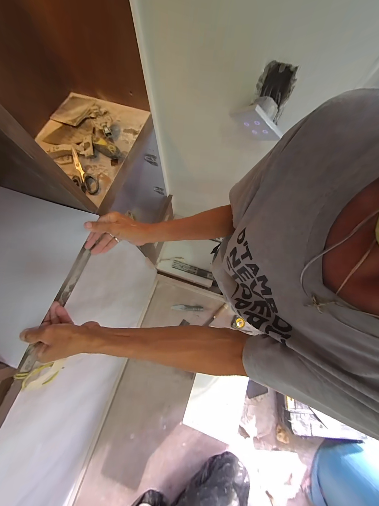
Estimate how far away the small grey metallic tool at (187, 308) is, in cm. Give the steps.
Edges: (171, 306), (203, 308)
True span across the line of sight ≈ 19.8 cm
Span in the image = √((203 - 171)² + (308 - 306)²) = 32 px
Focal length ≈ 160 px
Distance from the camera = focal length · true span / span in the image = 160 · 19.8 / 32 = 99.0 cm
